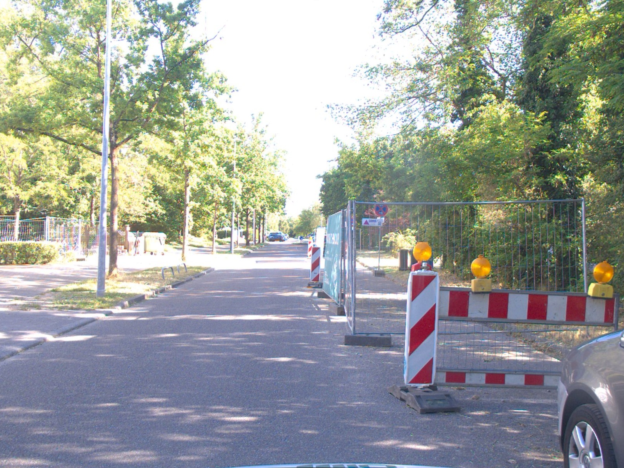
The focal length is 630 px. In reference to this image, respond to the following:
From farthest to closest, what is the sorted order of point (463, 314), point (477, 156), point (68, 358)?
point (477, 156) > point (68, 358) > point (463, 314)

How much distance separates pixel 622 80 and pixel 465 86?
11.5 m

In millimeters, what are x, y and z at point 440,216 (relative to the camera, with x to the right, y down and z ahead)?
(4848, -617, 23656)

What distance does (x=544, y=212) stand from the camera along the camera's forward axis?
13914 mm

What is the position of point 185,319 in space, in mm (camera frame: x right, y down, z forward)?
(-2388, 1534, 11881)

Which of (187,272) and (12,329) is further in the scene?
(187,272)

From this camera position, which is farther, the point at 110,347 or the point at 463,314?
the point at 110,347

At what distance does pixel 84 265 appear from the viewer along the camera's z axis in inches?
1073

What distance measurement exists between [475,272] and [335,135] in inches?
399

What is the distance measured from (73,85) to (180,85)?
309 centimetres

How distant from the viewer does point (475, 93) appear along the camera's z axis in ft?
63.1

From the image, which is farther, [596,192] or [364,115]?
[364,115]

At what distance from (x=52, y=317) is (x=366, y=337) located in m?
6.27

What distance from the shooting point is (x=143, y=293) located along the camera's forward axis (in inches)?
635

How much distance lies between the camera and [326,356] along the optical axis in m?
8.10

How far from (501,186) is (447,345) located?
22.3ft

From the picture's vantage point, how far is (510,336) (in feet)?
33.2

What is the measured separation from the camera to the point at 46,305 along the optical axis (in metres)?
13.3

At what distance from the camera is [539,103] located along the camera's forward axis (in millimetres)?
14701

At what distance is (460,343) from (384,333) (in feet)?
4.15

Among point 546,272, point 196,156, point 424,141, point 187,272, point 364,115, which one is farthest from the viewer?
point 196,156

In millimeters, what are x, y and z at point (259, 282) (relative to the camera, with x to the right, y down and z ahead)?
(-1753, 1533, 21077)

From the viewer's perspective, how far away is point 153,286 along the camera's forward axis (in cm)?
1823
